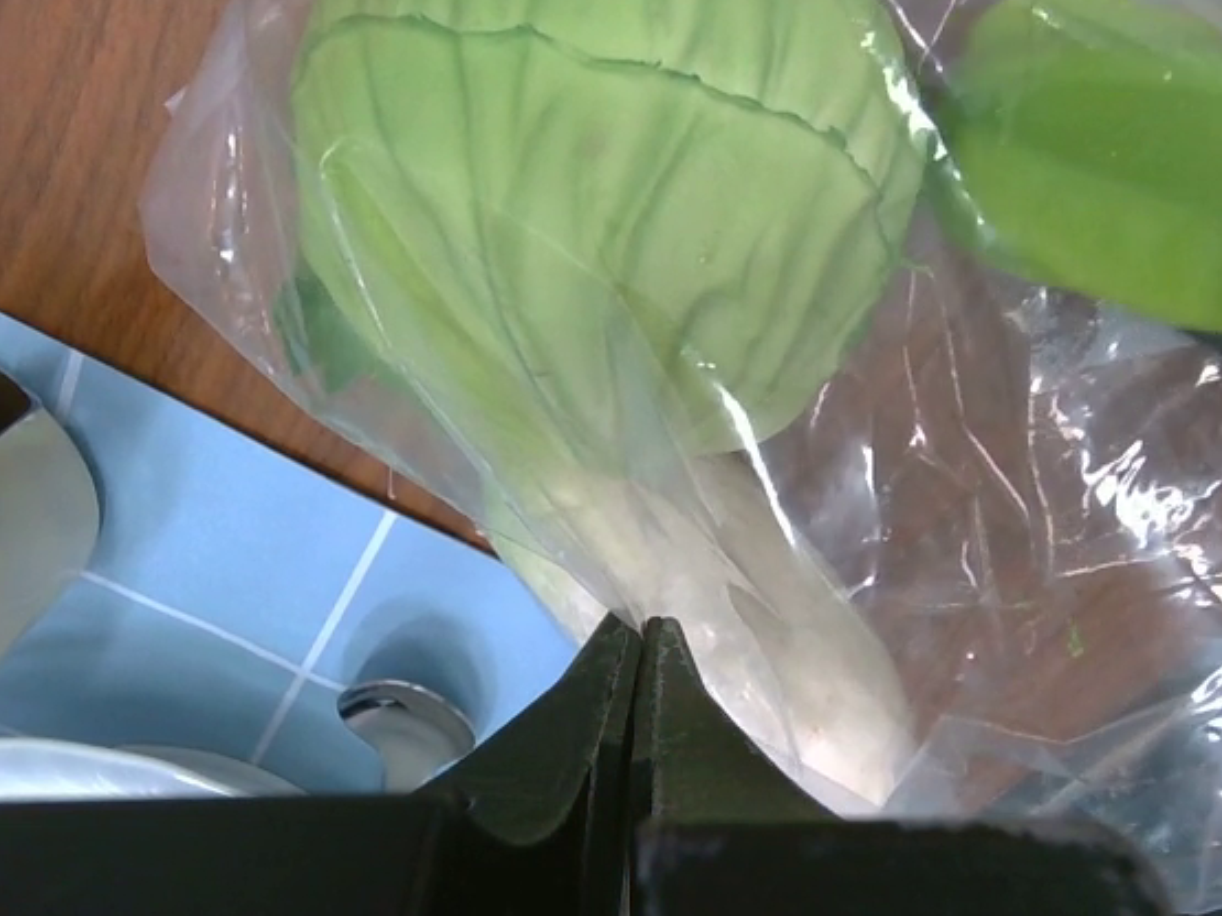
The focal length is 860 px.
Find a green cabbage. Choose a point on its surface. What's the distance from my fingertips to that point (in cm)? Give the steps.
Where the fingertips would meet: at (645, 629), depth ≈ 14.8 cm
Green cabbage: at (613, 181), depth ≈ 14.3 cm
Ahead = object depth − fingertip depth = 14.3 − 14.8 = -0.5 cm
Right of the fingertips ≈ -0.5 cm
Down from the fingertips ≈ -7.5 cm
Total distance = √(ahead² + right² + down²) = √((-0.5)² + (-0.5)² + (-7.5)²) = 7.5 cm
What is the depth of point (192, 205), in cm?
18.5
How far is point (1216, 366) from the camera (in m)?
0.21
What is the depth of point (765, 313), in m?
0.15
